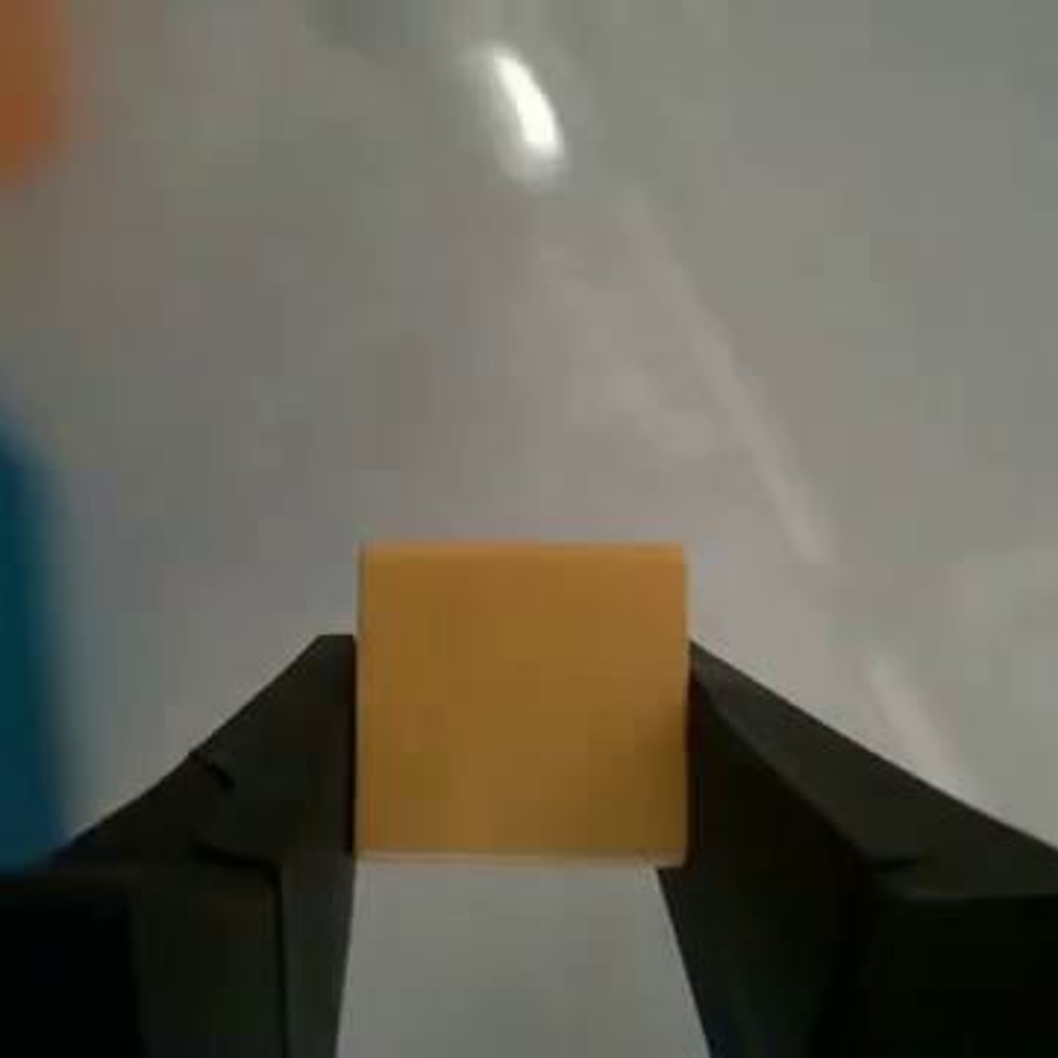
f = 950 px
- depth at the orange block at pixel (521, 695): 8.6 centimeters
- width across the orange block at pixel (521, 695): 3.0 centimeters
